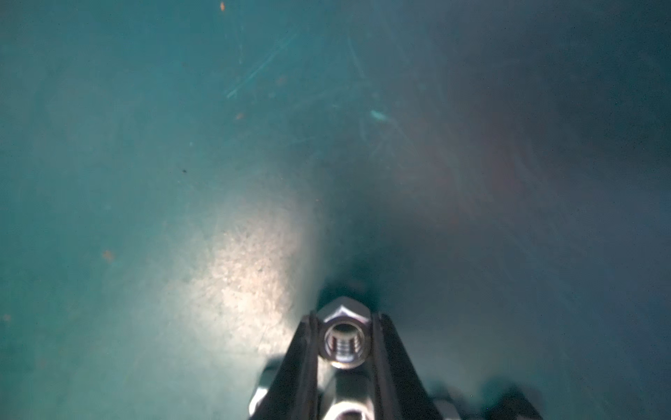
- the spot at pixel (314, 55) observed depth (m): 0.091
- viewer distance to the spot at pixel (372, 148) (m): 0.094
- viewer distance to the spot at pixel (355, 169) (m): 0.095
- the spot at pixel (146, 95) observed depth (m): 0.093
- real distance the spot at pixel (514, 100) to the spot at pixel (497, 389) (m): 0.114
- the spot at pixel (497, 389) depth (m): 0.104
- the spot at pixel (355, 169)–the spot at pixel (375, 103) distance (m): 0.025
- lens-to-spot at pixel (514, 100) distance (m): 0.092
